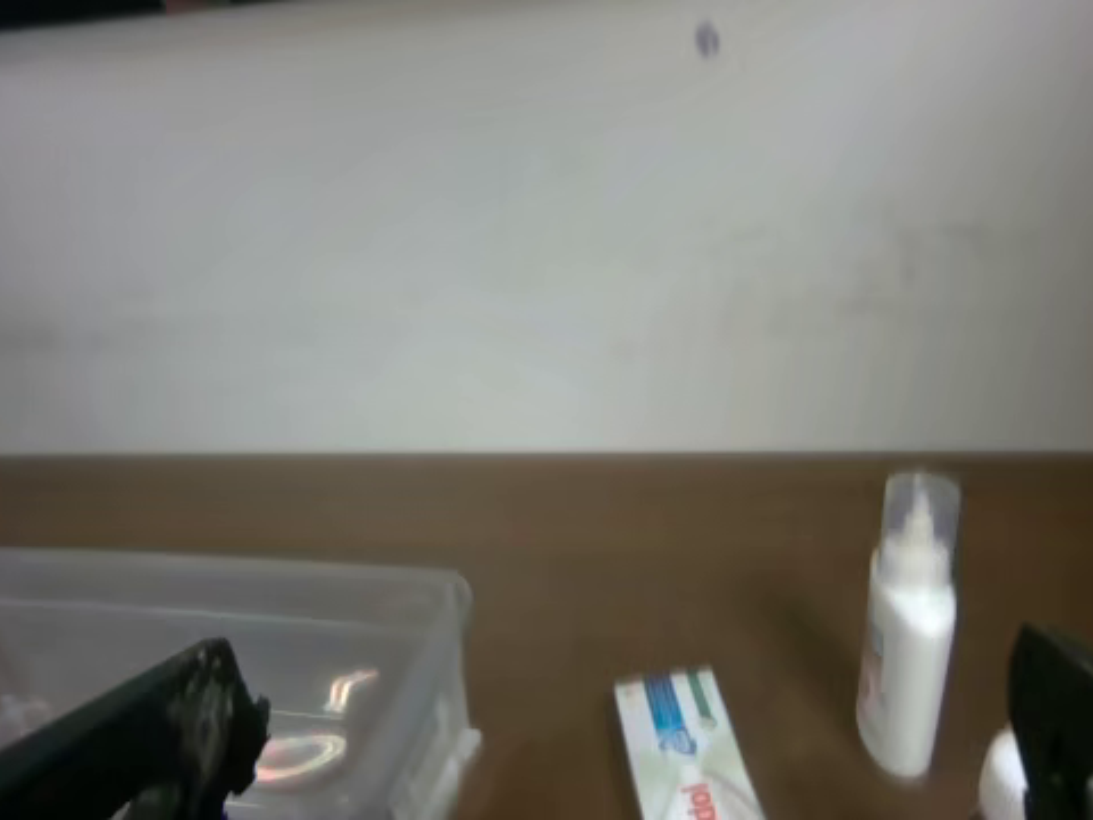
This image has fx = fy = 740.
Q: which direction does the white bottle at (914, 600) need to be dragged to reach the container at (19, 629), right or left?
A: Left
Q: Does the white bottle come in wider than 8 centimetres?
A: No
